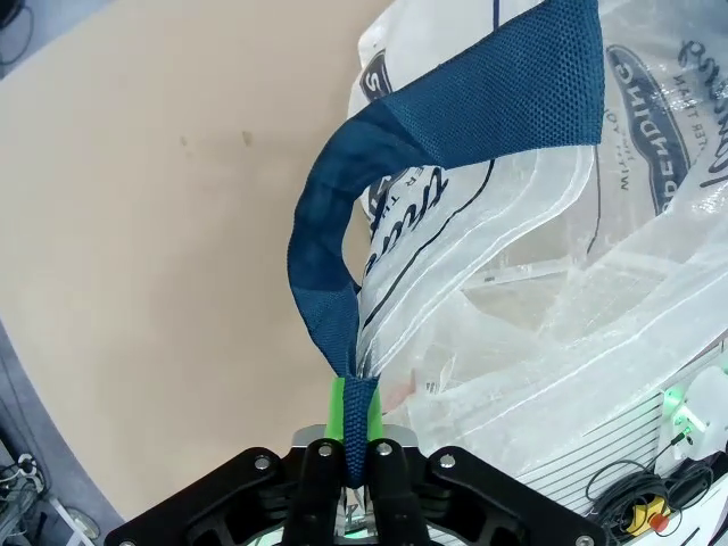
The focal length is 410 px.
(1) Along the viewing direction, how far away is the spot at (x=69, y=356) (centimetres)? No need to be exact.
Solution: about 37 centimetres
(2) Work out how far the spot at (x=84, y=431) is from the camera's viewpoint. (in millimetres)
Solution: about 391 millimetres
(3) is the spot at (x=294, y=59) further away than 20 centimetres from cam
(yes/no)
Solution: yes
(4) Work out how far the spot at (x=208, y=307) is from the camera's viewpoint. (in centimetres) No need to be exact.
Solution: about 36 centimetres
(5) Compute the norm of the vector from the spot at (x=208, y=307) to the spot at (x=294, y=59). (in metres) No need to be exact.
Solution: about 0.23 metres
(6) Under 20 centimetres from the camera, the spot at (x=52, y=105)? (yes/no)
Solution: no
